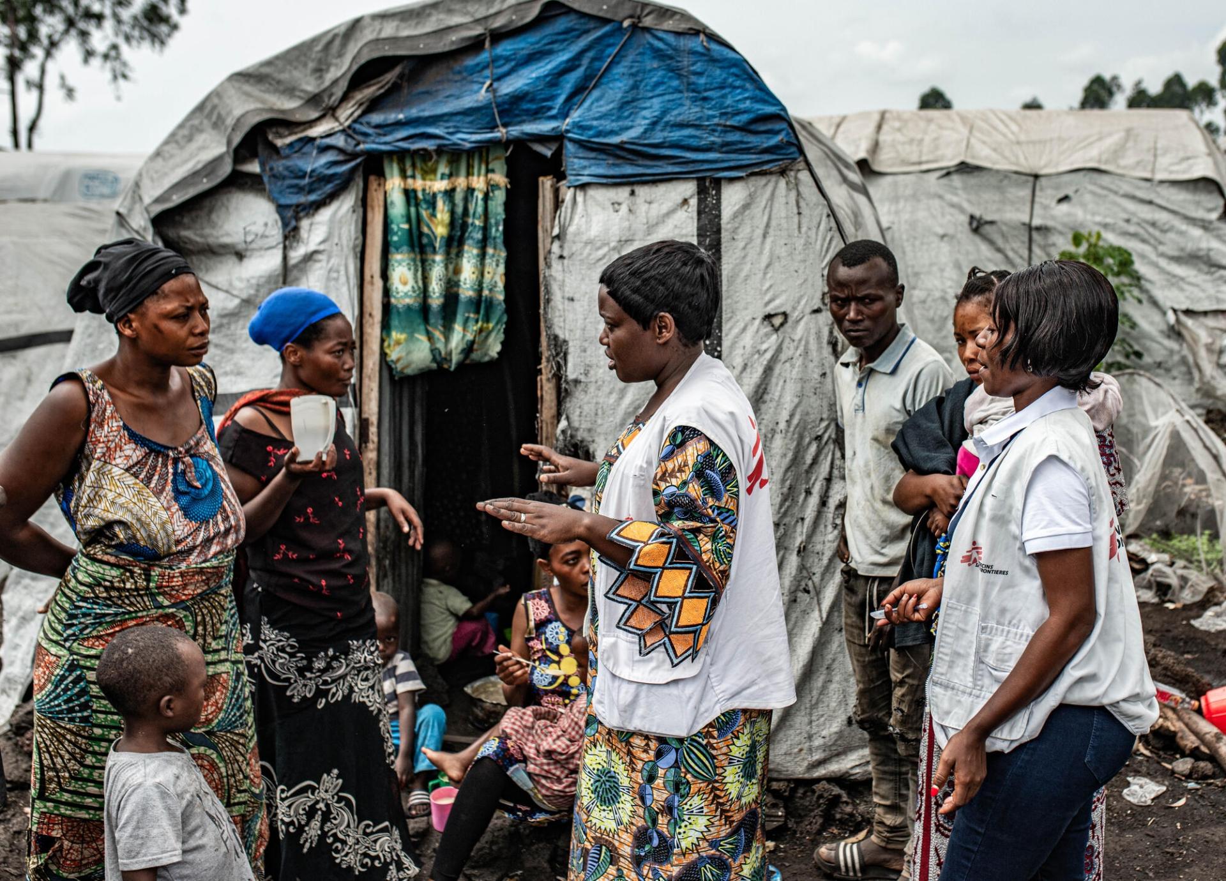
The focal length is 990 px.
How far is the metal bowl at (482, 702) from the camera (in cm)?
457.0
